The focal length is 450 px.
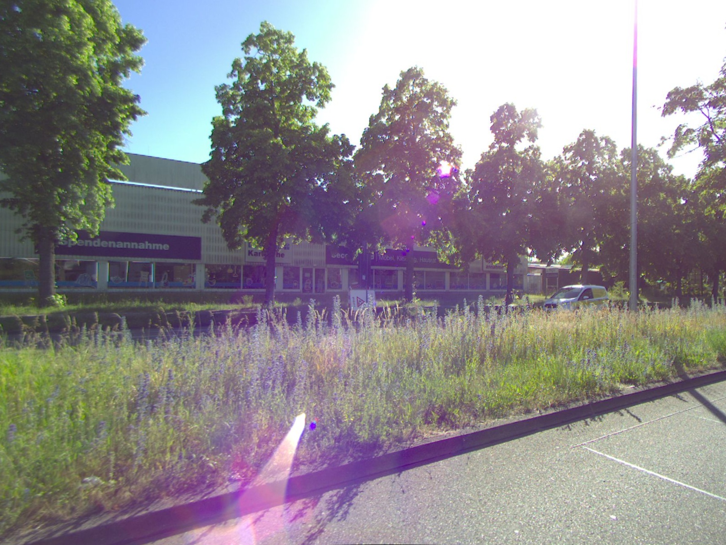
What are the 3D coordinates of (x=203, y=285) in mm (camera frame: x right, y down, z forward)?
(-10997, 897, 31758)

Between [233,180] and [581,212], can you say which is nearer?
[233,180]

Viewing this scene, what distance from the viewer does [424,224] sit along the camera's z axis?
29449mm

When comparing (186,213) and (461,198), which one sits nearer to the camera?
(461,198)

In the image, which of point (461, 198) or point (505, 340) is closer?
point (505, 340)

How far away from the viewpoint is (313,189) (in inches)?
944

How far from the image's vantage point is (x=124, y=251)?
1150 inches

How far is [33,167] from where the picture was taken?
58.7ft

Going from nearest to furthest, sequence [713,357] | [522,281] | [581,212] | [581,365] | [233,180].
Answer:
[581,365] < [713,357] < [233,180] < [581,212] < [522,281]

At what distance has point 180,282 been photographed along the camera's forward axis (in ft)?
102

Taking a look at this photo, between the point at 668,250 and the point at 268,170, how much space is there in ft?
164

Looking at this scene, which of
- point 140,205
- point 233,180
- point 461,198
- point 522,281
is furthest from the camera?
point 522,281

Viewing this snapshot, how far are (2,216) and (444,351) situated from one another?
29.3 meters

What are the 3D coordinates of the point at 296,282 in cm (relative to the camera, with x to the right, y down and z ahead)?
(-517, 76, 3532)

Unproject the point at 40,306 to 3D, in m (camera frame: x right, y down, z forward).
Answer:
(-13.19, 1.34, 19.13)

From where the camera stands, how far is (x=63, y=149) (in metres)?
21.2

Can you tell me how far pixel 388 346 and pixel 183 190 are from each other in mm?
28110

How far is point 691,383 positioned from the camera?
6166mm

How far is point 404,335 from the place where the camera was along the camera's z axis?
23.6 ft

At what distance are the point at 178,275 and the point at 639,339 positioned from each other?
29101 mm

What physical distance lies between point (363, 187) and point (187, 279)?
13.7 metres

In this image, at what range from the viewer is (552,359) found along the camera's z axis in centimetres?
566

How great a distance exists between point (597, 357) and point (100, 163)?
22644 mm
